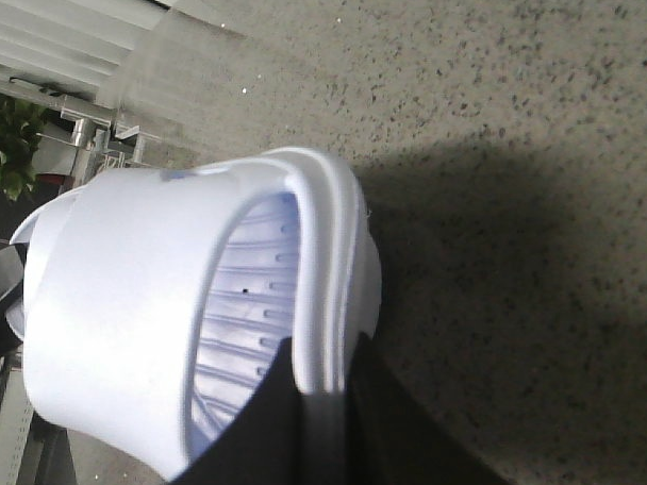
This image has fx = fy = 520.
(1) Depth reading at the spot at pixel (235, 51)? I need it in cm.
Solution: The spot at pixel (235, 51) sits about 45.0 cm away.
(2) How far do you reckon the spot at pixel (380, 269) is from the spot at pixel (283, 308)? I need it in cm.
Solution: That's roughly 5.6 cm.
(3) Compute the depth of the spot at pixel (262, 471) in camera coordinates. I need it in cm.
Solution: 7.0 cm or so.
